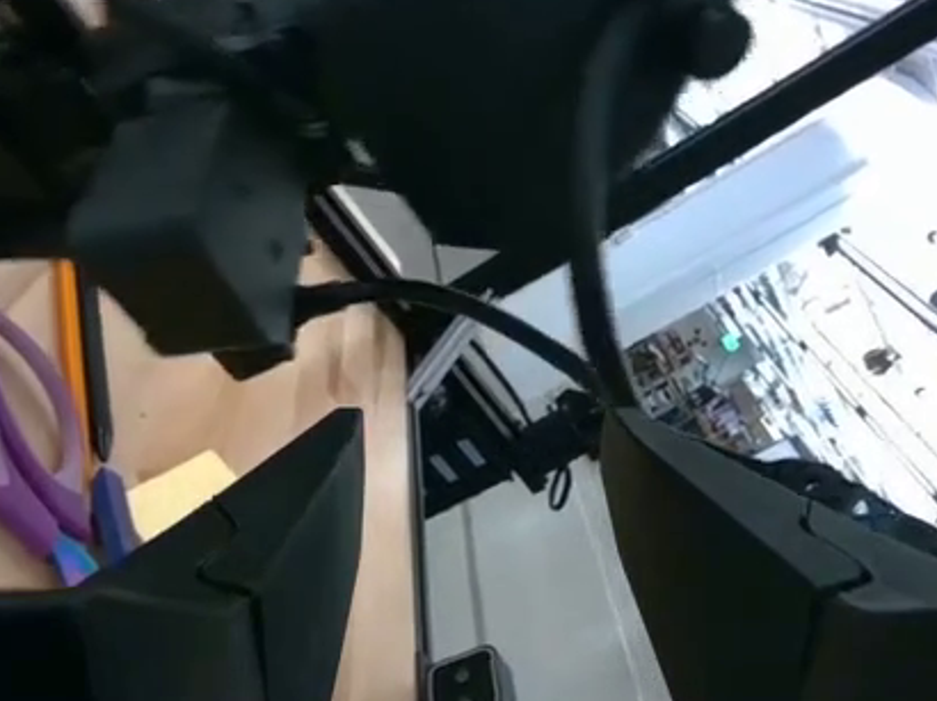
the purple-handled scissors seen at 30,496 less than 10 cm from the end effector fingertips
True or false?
False.
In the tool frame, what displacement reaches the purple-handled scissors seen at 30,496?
Left: 16.0 cm, down: 10.7 cm and forward: 14.4 cm.
